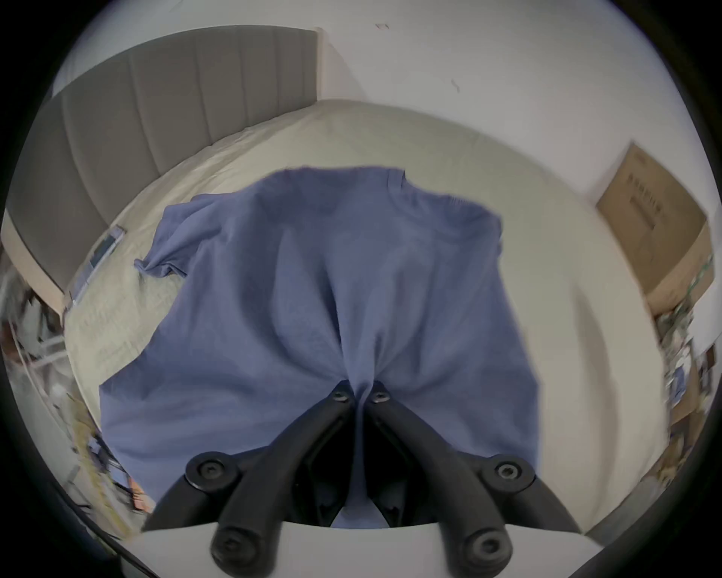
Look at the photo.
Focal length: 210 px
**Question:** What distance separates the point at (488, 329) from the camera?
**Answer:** 15.7 centimetres.

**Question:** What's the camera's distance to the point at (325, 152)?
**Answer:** 30.9 centimetres.

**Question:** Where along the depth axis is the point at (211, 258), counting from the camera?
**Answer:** 15.0 centimetres.

